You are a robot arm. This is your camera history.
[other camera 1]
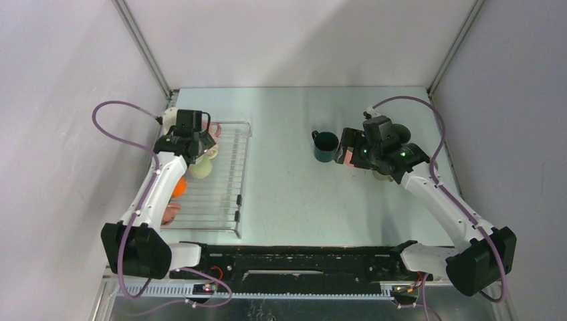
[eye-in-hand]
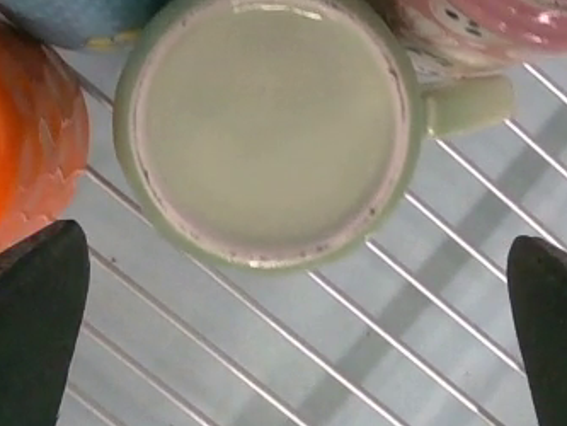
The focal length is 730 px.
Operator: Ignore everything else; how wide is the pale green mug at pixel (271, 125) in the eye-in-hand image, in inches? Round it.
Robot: I'd estimate 3 in.
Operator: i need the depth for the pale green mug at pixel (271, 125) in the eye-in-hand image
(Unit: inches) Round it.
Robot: I'd say 7 in.
